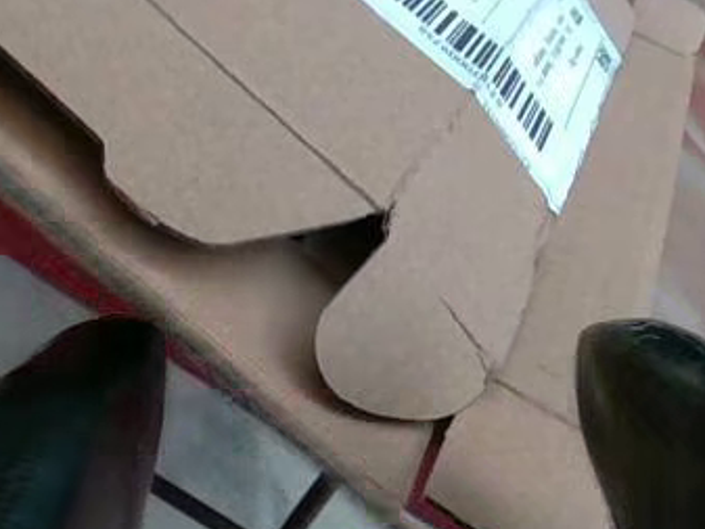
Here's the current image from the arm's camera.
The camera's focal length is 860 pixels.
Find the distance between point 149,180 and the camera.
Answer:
0.097 m.
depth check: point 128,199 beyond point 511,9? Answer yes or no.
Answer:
No.
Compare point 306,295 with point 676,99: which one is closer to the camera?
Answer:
Point 306,295.
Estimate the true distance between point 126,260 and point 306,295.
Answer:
0.026 m.
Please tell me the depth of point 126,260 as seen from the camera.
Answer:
0.097 m.
